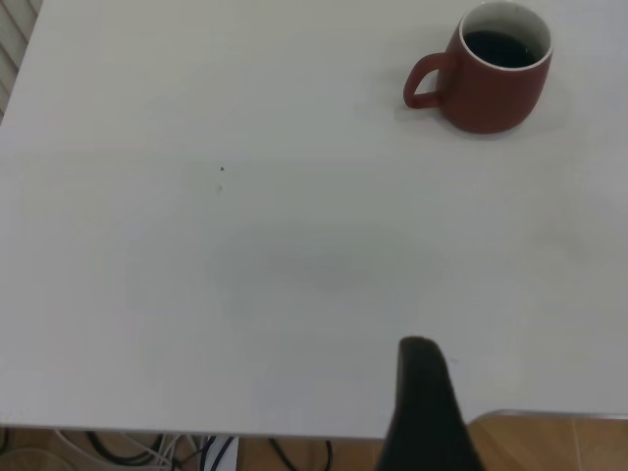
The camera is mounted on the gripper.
Input: Is it more than 30in from the camera to the cup at x=490, y=73? (yes/no)
Output: No.
Input: How much distance separates the camera from the spot at x=550, y=360, in inches? Roughly is fine.
Output: 19
Input: Of the spot at x=599, y=453 and the spot at x=185, y=241, which is a longer way from the camera?
Output: spot at x=599, y=453
Input: Which of the two, the spot at x=114, y=112 or the spot at x=209, y=399, is further from the camera?
Output: spot at x=114, y=112
Input: Kindly provide the distance between the cup at x=490, y=73 and the spot at x=599, y=453. Measure in inches. Roughly is fine.
Output: 51
Input: Distance from the spot at x=185, y=241 to the spot at x=114, y=112, in inches? Roughly is fine.
Output: 6
Input: How far into the scene is the spot at x=142, y=278, counting from the camera, in inches? Roughly is fine.
Output: 20
